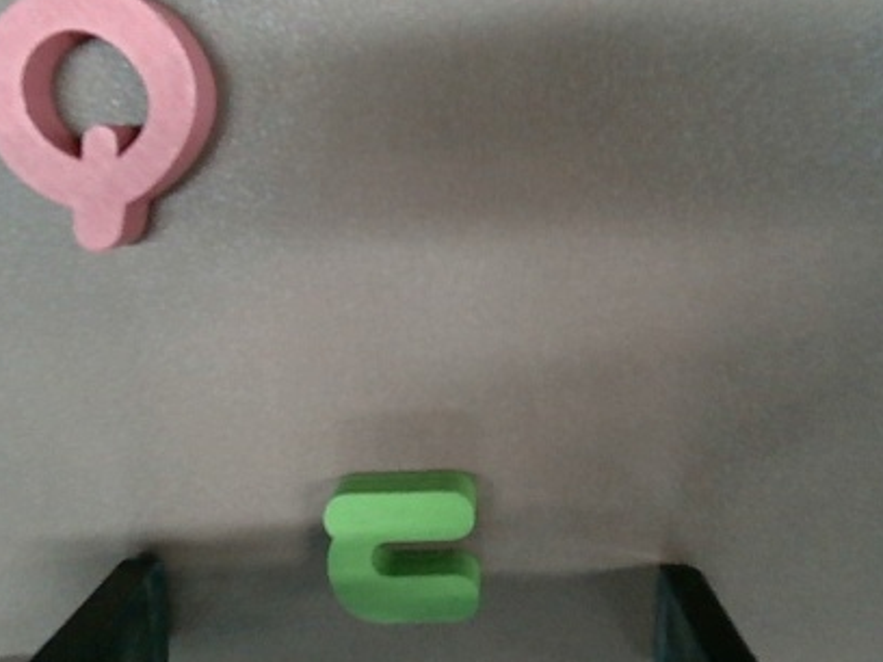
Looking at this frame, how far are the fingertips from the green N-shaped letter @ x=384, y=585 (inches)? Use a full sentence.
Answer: The separation between the fingertips and the green N-shaped letter @ x=384, y=585 measures 1.3 in.
